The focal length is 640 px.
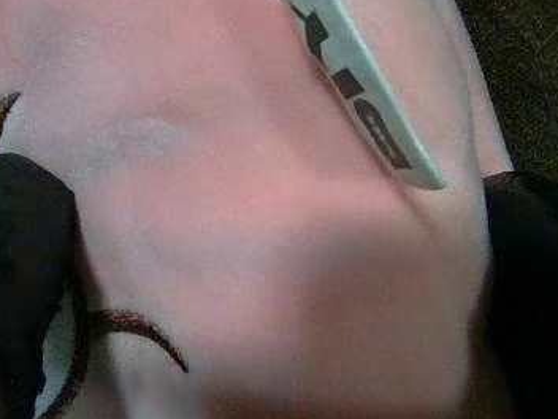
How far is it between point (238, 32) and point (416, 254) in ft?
0.113

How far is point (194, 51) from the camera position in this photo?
76mm

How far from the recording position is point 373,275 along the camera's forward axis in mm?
81

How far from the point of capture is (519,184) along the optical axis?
9.0 centimetres

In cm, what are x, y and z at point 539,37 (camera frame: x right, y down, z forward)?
(3.9, -2.6, 9.9)

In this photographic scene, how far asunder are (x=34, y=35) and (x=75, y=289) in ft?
0.125

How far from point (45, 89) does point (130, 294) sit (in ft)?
0.102

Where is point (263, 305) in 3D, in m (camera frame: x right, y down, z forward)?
(-0.002, 0.012, 0.082)

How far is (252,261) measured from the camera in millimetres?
81

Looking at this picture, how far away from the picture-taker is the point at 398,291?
8.2 centimetres

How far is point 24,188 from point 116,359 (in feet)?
0.097

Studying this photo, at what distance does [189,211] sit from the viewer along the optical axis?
0.082m

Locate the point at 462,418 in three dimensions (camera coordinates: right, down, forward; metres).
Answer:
(0.022, 0.026, 0.085)

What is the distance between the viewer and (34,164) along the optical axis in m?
0.091

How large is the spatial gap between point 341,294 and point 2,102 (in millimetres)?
55

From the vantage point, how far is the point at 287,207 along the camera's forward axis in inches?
3.11

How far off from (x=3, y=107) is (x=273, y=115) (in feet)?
0.139

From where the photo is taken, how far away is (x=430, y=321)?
0.084 meters
